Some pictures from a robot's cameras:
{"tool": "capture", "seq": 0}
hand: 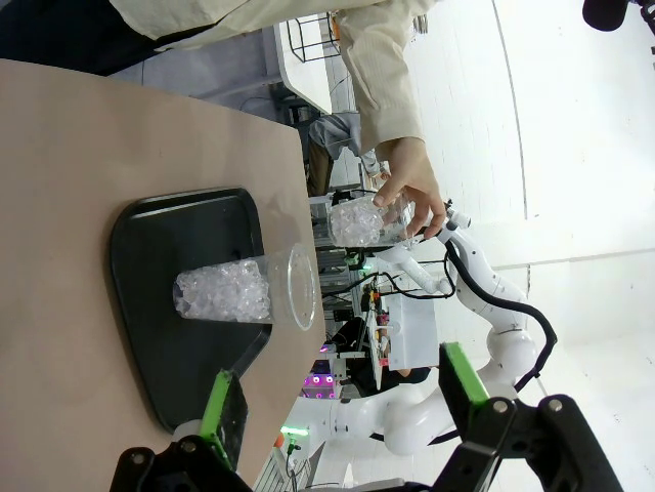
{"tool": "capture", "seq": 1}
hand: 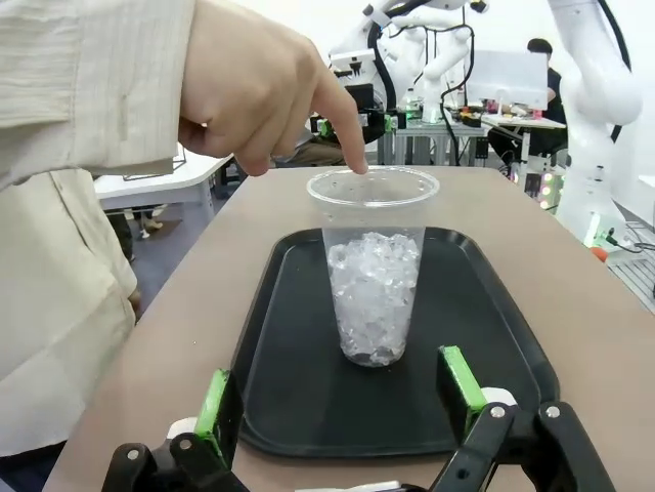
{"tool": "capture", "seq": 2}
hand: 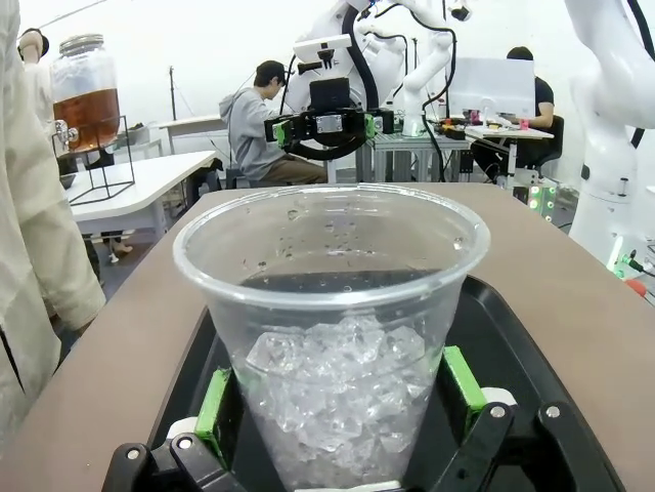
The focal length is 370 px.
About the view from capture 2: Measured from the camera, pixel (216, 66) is 10.7 feet away.
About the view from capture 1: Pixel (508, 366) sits 1.0 feet from the camera.
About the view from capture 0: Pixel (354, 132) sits 8.2 feet from the camera.
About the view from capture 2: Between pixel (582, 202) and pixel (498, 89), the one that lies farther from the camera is pixel (498, 89).
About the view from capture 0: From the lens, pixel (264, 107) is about 8.8 feet away.
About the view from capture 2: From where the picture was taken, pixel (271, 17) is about 10.0 feet away.
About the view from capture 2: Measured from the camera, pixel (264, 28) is 10.2 feet away.
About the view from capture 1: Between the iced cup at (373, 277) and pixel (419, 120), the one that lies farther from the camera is pixel (419, 120).
